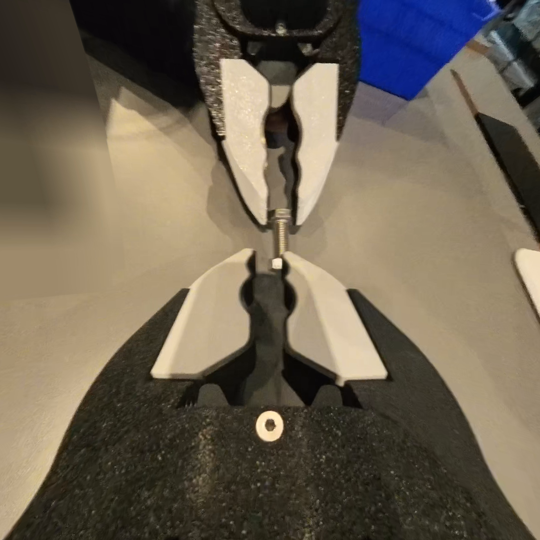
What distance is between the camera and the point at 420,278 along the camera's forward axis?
205 mm

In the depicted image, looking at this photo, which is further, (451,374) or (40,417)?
(451,374)

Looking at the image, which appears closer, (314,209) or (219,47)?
(219,47)

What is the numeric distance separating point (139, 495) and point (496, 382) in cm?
25.7

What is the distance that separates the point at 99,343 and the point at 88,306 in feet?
0.07

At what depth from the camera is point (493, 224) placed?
272mm

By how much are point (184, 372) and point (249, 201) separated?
0.373 ft

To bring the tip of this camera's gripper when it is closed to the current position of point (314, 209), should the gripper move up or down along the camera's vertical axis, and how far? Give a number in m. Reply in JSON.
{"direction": "up", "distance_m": 0.043}

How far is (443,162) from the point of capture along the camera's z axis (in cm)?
29.3

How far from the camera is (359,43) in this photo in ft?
0.43

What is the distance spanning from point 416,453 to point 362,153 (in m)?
0.28

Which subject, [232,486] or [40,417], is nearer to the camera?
[232,486]

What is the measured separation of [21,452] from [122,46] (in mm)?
296

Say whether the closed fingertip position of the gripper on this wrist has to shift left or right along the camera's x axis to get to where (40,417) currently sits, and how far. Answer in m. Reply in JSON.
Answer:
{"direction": "left", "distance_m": 0.105}

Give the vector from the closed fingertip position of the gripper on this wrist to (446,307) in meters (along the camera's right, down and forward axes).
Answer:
(0.156, 0.043, 0.057)

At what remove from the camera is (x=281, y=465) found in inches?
1.69

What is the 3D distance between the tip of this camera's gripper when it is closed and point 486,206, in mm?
312

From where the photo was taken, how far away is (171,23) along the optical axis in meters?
0.17

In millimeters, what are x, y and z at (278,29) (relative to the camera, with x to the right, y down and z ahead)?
(5, -131, 124)

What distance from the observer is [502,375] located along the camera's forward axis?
0.617ft

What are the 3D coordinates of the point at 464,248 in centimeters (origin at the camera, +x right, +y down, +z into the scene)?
(20.5, -2.3, 23.9)

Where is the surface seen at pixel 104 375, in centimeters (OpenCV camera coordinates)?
(-4.5, 2.9, 6.2)

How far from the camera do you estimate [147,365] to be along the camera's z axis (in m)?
0.06

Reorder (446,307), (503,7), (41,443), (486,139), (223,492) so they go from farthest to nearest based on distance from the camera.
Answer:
(503,7) > (486,139) > (446,307) > (41,443) > (223,492)

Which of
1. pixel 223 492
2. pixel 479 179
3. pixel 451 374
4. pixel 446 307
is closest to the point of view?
pixel 223 492

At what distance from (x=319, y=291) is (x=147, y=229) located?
4.83 inches

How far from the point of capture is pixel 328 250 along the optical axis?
0.19 metres
